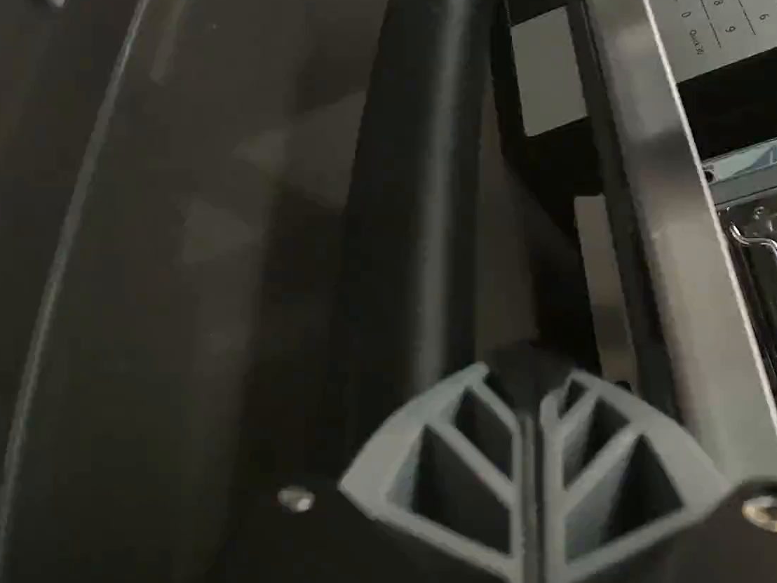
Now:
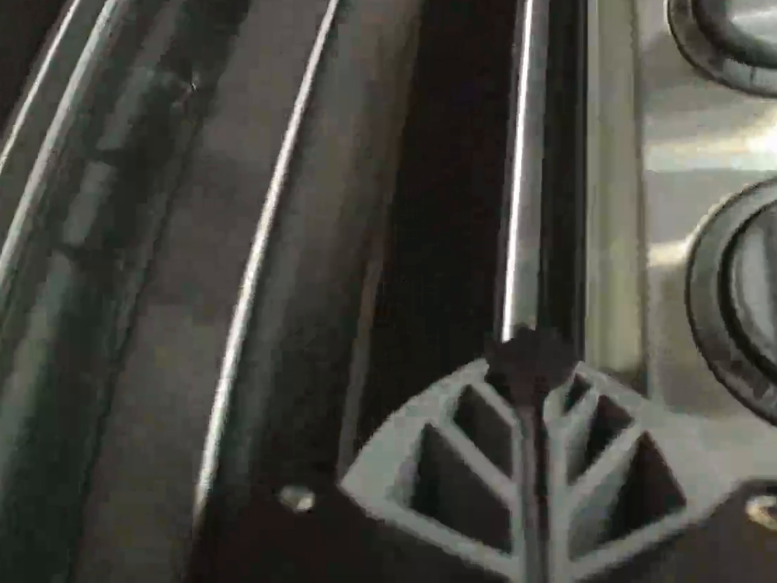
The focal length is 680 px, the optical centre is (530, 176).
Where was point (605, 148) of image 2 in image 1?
out of view
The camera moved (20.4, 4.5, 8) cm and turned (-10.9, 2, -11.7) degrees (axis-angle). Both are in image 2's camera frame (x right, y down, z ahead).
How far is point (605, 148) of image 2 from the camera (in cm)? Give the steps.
In image 1: out of view, so can't triangulate
Estimated depth: about 14.6 cm
